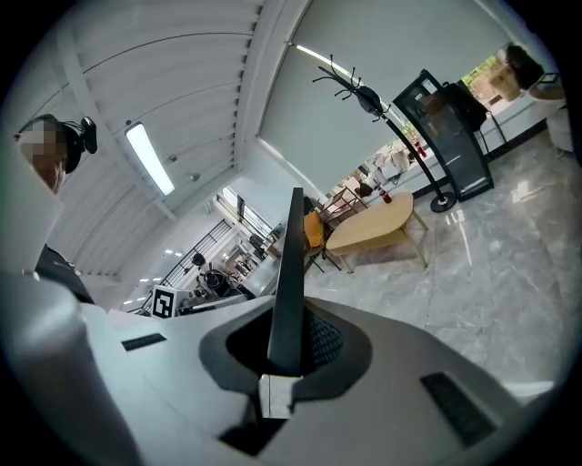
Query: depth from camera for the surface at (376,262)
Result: approximately 131.3 centimeters
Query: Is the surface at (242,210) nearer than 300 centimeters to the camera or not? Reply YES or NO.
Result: NO
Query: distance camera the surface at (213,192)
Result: approximately 284.5 centimeters
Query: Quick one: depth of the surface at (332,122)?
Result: approximately 156.0 centimeters
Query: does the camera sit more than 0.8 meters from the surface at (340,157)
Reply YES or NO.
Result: YES
